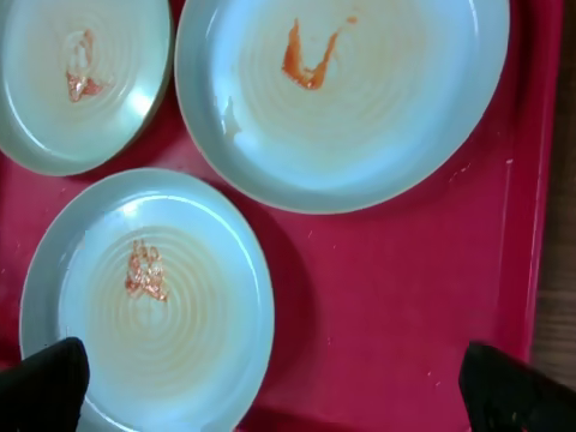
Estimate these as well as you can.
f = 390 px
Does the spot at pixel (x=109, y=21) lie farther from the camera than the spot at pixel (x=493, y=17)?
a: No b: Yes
b: Yes
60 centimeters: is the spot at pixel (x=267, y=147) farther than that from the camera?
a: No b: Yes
a: No
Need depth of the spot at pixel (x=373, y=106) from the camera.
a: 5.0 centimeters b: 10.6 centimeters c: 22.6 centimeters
c: 22.6 centimeters
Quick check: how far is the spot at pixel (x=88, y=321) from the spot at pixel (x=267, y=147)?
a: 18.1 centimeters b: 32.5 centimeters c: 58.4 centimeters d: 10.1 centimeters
a: 18.1 centimeters
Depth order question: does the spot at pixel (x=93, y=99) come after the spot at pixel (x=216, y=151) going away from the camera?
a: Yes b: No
a: Yes
